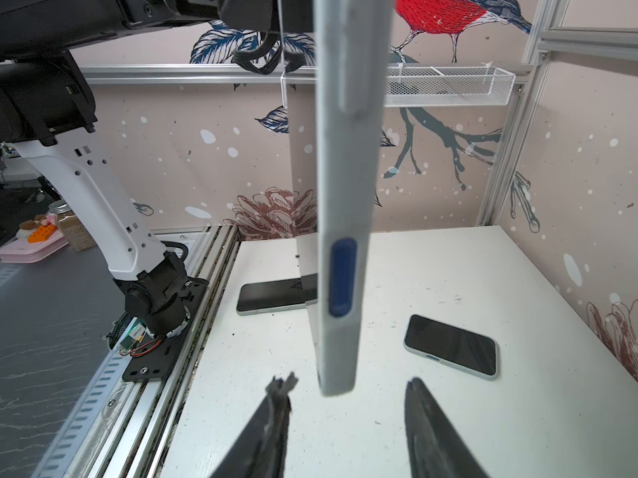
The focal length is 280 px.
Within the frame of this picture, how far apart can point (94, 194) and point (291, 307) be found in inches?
13.51

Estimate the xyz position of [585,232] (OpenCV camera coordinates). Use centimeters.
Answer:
(51.6, -1.3, 48.3)

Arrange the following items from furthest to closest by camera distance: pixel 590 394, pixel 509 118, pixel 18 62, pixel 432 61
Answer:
pixel 509 118 > pixel 432 61 > pixel 590 394 > pixel 18 62

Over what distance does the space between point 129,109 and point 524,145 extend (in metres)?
0.92

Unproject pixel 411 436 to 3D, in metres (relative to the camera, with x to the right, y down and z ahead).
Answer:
(0.028, 0.055, 0.082)

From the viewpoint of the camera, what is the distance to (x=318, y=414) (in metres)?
0.41

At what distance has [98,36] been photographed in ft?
0.80

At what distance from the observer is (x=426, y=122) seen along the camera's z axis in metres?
0.65

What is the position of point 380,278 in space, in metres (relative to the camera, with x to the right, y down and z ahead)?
(0.140, 0.080, 0.609)

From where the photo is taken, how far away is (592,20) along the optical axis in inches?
17.17

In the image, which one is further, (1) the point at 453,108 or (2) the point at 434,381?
(1) the point at 453,108

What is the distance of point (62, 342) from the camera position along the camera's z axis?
55.1 cm

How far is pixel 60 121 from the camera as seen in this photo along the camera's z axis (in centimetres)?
34.3

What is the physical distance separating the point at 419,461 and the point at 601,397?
20.66 inches

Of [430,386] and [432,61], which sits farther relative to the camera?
[432,61]

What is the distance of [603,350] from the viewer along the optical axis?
0.43 metres

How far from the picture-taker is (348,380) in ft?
0.25

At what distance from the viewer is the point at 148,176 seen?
73.9 centimetres

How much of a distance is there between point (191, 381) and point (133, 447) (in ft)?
0.32

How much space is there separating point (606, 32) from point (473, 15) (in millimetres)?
231

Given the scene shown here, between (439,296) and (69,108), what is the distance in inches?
24.56

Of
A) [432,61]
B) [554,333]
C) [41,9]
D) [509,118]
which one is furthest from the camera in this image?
[509,118]

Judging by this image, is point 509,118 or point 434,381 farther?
point 509,118
